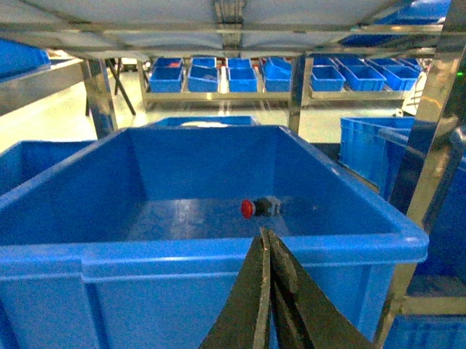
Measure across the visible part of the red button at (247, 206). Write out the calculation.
Actual span ≈ 3.6 cm
Opposite edges: (247, 200), (247, 218)
Span in the image = 218 - 200 = 18 px
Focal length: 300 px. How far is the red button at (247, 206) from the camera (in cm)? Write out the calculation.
Depth = focal length · actual span / span in the image = 300 · 3.6 / 18 = 60.0 cm
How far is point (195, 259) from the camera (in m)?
0.182
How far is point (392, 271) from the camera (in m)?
0.218
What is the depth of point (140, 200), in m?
0.661
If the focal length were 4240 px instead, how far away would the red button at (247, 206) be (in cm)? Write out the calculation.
Depth = focal length · actual span / span in the image = 4240 · 3.6 / 18 = 848.0 cm
